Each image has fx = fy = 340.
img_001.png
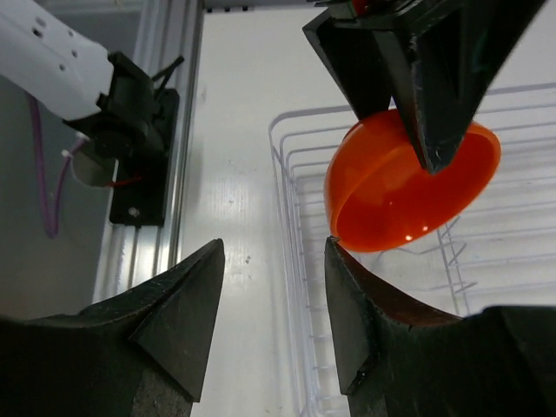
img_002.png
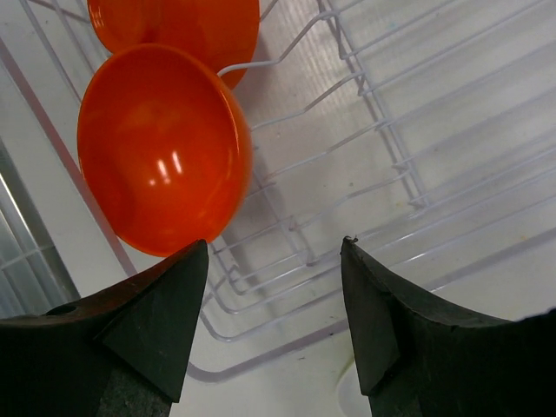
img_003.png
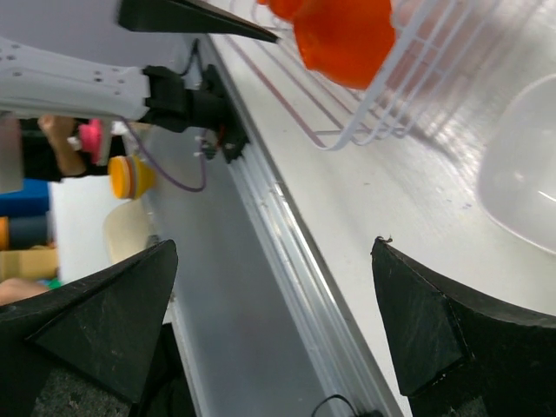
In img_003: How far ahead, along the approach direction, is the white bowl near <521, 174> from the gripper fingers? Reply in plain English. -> Looking down the gripper's axis, the fingertips are behind the white bowl near <521, 174> by 9.2 centimetres.
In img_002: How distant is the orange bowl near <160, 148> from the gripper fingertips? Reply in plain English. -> The gap from the gripper tips to the orange bowl near <160, 148> is around 10.4 centimetres.
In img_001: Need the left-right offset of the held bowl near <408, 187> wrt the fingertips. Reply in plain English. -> To be in line with the held bowl near <408, 187>, the fingertips should slide 9.3 centimetres right.
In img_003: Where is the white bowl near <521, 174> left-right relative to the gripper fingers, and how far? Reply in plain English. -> Seen from the wrist camera, the white bowl near <521, 174> is offset from the fingertips by 17.3 centimetres right.
